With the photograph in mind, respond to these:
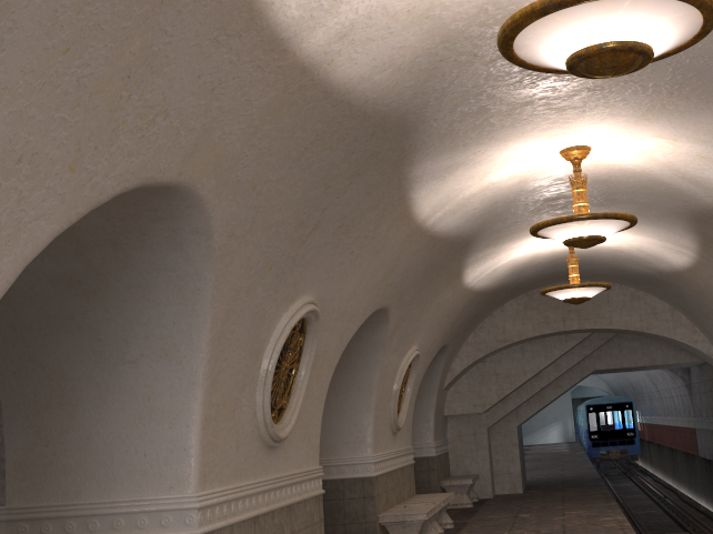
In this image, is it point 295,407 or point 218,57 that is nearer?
point 218,57

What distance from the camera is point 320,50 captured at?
526 centimetres

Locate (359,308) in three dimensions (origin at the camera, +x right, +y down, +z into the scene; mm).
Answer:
(32, 409, 9874)

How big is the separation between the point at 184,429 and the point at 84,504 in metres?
0.81

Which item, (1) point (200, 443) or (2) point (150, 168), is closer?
(2) point (150, 168)

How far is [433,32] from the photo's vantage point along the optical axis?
19.1 ft

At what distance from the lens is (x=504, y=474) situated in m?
20.6

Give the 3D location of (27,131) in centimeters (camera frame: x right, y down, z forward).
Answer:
(-124, -51, 379)

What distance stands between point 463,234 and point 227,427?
16.5ft

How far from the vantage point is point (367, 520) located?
1210 cm

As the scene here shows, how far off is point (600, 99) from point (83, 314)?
4.25 metres

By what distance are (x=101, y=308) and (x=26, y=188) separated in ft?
8.07

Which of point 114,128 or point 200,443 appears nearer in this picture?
point 114,128

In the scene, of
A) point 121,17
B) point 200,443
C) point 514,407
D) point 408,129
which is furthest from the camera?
point 514,407

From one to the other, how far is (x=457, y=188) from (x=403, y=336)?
12.7ft

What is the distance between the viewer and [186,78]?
4.53m

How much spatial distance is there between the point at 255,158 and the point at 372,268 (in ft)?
12.7

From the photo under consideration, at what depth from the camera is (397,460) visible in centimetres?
1389

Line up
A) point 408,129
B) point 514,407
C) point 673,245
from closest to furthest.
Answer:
1. point 408,129
2. point 673,245
3. point 514,407

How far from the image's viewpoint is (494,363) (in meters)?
19.4

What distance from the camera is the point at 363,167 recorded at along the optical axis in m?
7.20

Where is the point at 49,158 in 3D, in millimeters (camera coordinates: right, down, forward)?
(-1216, -434, 4000)

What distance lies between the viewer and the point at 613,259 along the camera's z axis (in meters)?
15.6
